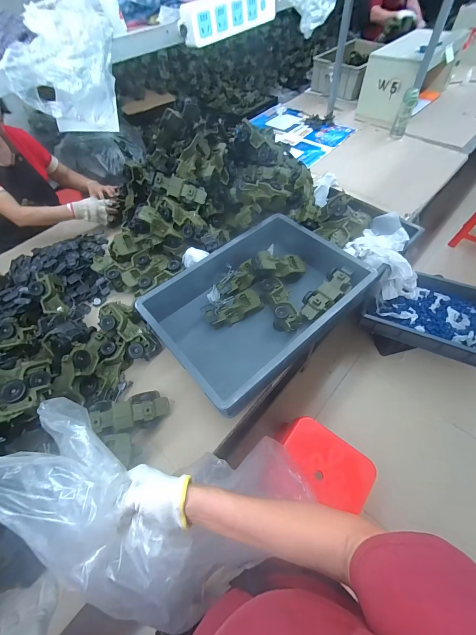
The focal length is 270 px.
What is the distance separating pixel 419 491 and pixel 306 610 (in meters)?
1.674

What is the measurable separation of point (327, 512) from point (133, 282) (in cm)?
83.0

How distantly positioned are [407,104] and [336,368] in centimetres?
140.2

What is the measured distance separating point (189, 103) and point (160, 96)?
63.25 inches

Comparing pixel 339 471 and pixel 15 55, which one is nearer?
pixel 15 55

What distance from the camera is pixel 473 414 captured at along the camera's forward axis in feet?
4.550

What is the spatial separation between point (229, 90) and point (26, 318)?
7.239ft

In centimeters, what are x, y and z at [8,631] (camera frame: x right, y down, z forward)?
(-34.3, 46.9, 40.5)

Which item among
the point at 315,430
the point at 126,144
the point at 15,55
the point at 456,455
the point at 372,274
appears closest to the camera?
the point at 15,55

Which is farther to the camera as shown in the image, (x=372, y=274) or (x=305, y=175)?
(x=305, y=175)

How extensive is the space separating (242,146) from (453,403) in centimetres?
162.3

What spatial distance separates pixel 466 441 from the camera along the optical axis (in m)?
1.389

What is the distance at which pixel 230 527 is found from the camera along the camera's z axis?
0.348 m

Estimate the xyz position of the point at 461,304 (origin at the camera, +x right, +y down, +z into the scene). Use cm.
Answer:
(117.6, -7.0, 142.5)

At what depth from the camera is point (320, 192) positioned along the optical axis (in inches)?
43.77

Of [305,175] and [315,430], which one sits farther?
[305,175]

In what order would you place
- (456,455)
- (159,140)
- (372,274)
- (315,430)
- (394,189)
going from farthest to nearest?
(456,455) > (394,189) > (159,140) > (315,430) > (372,274)

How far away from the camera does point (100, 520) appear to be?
1.078 feet

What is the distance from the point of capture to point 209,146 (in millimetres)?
1025

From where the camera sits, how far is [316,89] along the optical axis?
190.9 centimetres

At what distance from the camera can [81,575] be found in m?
0.318

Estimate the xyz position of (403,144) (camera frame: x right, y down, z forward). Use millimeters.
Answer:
(866, -907, 1421)

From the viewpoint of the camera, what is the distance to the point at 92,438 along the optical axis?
378 mm
